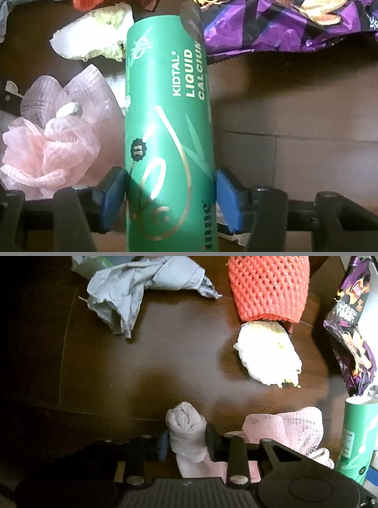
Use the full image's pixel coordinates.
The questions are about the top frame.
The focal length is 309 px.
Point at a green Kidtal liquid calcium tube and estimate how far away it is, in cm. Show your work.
Pixel: (168, 135)
Edge pixels: (124, 139), (212, 136)
Span in pixels = √((212 - 124)² + (139 - 136)²) = 88 px
Physical span ≈ 3.9 cm
Depth = focal length × physical span / span in pixels = 309 × 3.9 / 88 = 13.7 cm
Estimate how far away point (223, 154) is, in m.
0.269
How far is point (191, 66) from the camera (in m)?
0.142
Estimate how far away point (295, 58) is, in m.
0.272
